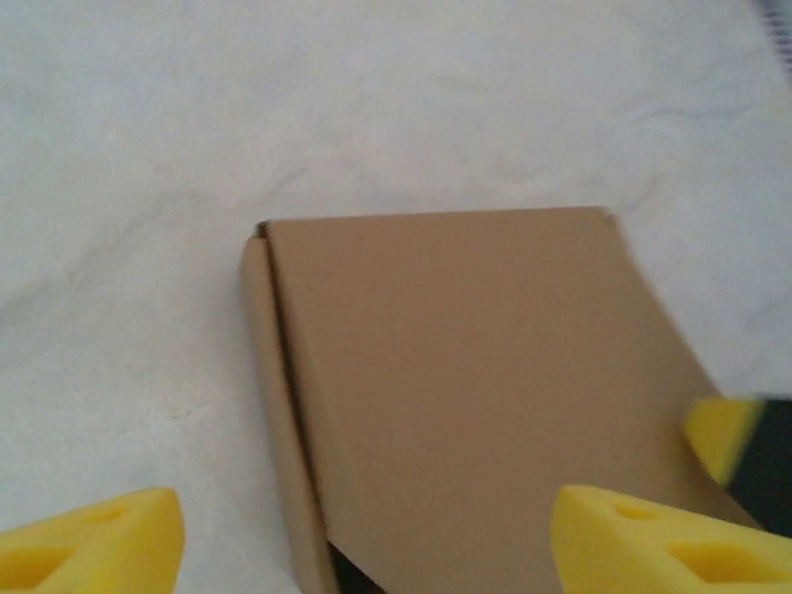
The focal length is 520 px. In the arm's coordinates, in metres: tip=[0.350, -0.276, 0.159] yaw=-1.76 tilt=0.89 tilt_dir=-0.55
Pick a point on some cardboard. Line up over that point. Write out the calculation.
Cardboard: pixel (462, 363)
Spot straight below the gripper: (232, 514)
Error right in the image ≈ 0.076 m
Error up in the image ≈ 0.055 m
Image right, in the arm's axes = (cos(yaw), sin(yaw)) = (cos(-1.76), sin(-1.76)) = (-0.188, -0.982)
Image up, in the arm's axes = (-sin(yaw), cos(yaw)) = (0.982, -0.188)
Move = error right × image right + error up × image up = 0.076 × (-0.188, -0.982) + 0.055 × (0.982, -0.188) = (0.040, -0.085) m
Goal = tip + move = (0.350, -0.276) + (0.040, -0.085) = (0.390, -0.361) m
Distance to move = √(0.040² + (-0.085)²) = 0.094 m
Lined up to begin with (within 0.02 m)? 0.094 ≥ 0.02, so no
